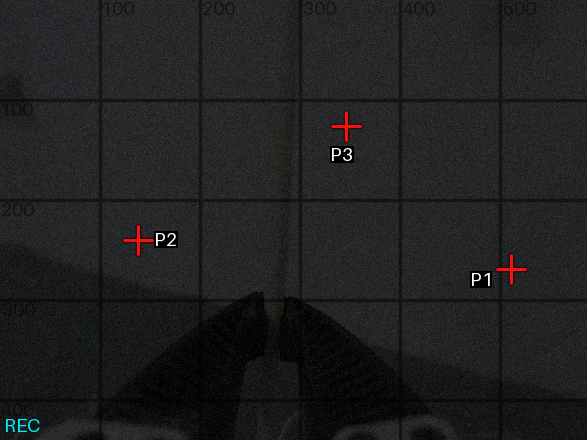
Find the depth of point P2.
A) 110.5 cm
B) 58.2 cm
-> B)
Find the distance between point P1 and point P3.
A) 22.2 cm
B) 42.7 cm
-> A)
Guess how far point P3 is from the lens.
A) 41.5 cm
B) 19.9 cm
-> A)
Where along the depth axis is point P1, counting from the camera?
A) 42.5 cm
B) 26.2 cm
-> A)
